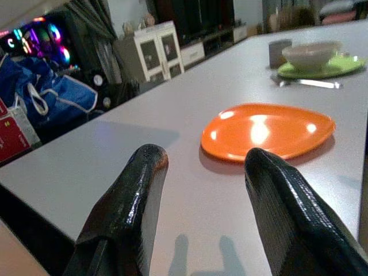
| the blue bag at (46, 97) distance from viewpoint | 740 mm |
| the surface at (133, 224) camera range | 60 mm |
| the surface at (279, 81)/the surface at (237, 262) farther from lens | the surface at (279, 81) |
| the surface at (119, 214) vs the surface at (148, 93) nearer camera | the surface at (119, 214) |
